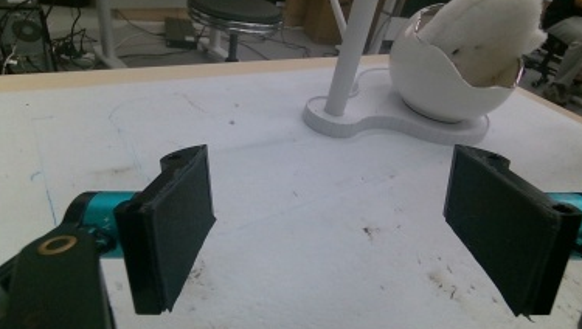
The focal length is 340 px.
1. what is distance of the point at (354, 275) to the camera
(Unit: m)
roughly 0.199 meters
2. What is the true 3D distance from the point at (143, 30) to the point at (354, 275) (m)?
roughly 2.381 meters
3. Please report the distance between the lens and the point at (143, 30). (Unit: m)
roughly 2.159 meters
4. How far apart are the point at (543, 303) and the point at (84, 207) in real space, point to point (m)?
roughly 0.103 meters
5. Estimate, in the real 3D scene, the distance from the point at (568, 228) to the point at (548, 148). (Unit: m)
roughly 0.440 meters
6. Checking: how far is the point at (548, 148) from my camera right now (m)?
roughly 0.411 meters
